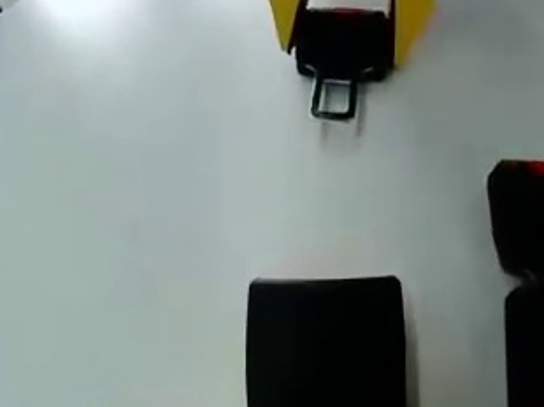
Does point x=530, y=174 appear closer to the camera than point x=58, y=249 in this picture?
yes

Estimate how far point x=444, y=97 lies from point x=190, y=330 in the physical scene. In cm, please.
It comes to 17.2cm.

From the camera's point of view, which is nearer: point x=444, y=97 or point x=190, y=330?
Point x=190, y=330 sits closer.

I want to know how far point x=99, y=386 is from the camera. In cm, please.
Depth: 14.2cm.

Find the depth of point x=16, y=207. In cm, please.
I'd estimate 21.1cm.

